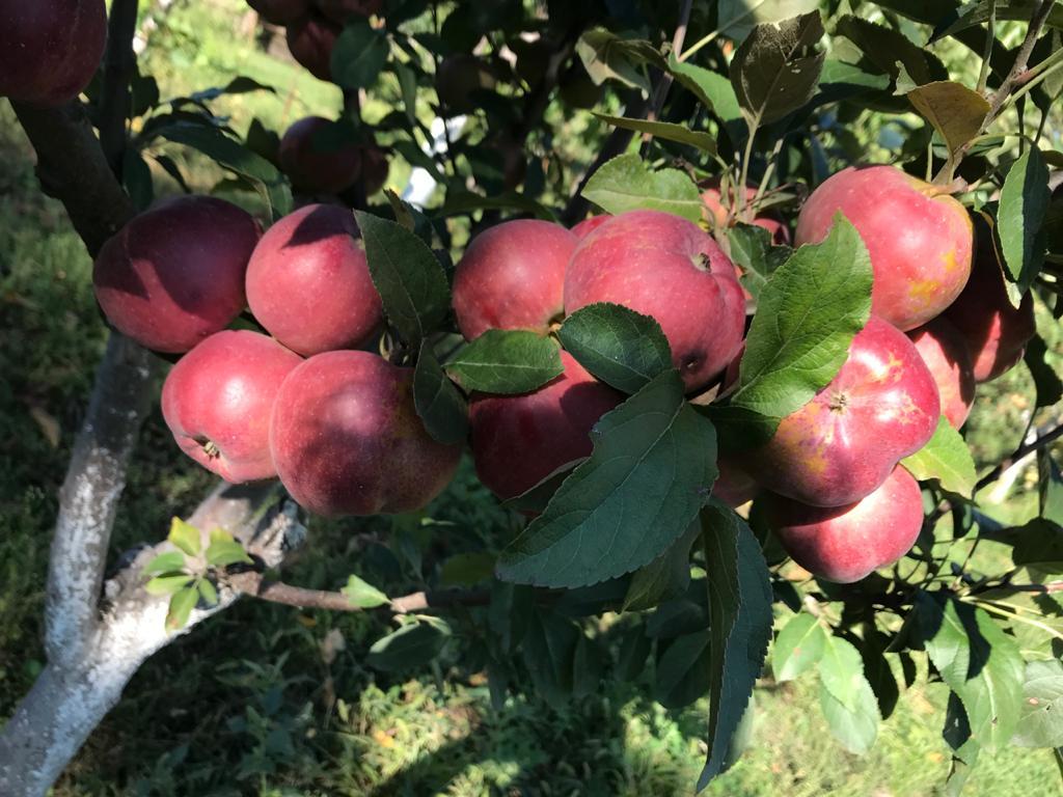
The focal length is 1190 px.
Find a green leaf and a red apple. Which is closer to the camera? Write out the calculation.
Green leaf: pixel (732, 625), depth ≈ 40.3 cm
Red apple: pixel (852, 426), depth ≈ 46.4 cm
Depths: 40.3 < 46.4
Answer: green leaf
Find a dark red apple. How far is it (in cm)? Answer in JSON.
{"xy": [355, 439], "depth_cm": 49.2}
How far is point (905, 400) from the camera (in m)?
0.464
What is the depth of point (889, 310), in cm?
49.2
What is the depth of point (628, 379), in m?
0.440
